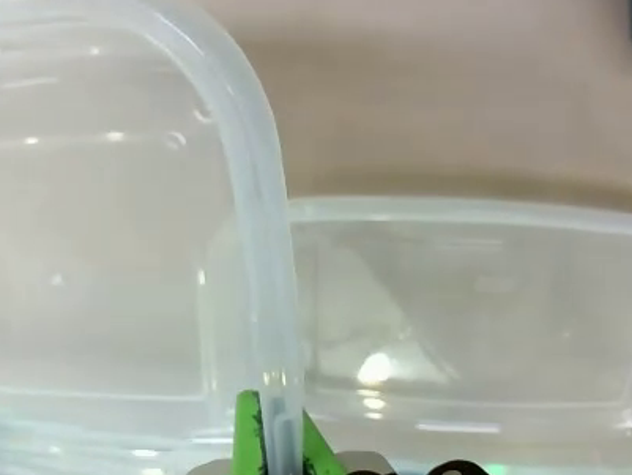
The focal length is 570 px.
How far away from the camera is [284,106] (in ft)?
1.095

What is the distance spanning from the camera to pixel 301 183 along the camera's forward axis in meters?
0.347

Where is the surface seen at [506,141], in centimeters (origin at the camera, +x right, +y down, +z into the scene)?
(11.4, -5.9, 32.9)

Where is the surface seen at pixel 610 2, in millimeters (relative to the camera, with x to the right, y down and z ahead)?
(179, -144, 296)

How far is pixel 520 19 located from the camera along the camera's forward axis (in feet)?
1.004

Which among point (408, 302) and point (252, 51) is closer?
point (252, 51)

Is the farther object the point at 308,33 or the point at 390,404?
the point at 390,404

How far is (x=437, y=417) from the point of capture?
1.284ft

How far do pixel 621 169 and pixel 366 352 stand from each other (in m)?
0.207

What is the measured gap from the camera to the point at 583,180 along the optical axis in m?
0.331

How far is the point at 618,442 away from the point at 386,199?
0.267 metres

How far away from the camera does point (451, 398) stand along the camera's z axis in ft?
1.262

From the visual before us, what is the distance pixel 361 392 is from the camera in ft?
1.279

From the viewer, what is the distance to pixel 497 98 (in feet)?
1.055

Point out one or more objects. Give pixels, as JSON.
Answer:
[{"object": "tub", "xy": [248, 188]}]

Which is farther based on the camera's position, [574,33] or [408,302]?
[408,302]

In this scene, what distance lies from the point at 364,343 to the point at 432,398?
0.215 feet

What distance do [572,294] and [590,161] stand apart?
3.46 inches
